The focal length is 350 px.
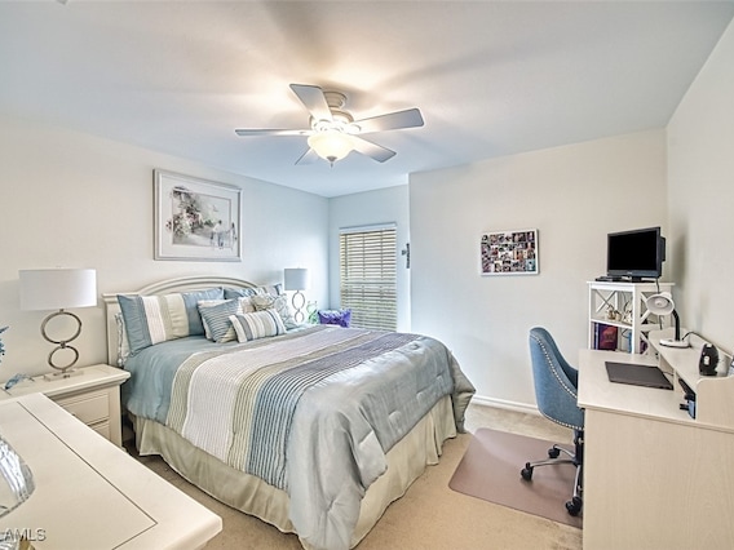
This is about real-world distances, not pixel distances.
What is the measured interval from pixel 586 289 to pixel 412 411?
2026 mm

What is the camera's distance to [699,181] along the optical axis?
209 centimetres

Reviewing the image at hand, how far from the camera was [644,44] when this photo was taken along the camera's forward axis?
176 cm

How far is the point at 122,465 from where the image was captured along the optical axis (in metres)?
0.95

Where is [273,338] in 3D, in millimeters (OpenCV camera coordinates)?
(-808, 555, 3061)

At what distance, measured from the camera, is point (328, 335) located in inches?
126

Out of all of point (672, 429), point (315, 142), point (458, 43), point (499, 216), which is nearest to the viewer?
point (672, 429)

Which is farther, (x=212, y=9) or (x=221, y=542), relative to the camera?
(x=221, y=542)

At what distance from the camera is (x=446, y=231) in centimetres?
390

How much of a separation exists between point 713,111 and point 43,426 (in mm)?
3307

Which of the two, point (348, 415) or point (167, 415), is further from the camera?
point (167, 415)

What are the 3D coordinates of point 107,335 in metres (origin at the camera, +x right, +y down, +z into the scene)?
(-2.14, 0.50, 2.93)

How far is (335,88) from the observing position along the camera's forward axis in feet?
6.96

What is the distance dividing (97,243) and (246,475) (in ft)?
7.46

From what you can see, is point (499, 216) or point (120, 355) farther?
point (499, 216)

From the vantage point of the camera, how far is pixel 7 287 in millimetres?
2475

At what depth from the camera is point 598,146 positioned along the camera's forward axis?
121 inches

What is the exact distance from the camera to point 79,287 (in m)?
2.41

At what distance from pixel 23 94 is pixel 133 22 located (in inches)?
50.2

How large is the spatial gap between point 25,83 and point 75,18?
0.90 metres

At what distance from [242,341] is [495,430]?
2.30m

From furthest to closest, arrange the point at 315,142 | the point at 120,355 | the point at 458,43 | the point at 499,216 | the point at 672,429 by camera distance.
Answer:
the point at 499,216, the point at 120,355, the point at 315,142, the point at 458,43, the point at 672,429

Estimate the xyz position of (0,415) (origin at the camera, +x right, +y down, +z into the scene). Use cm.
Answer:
(-133, 51, 130)
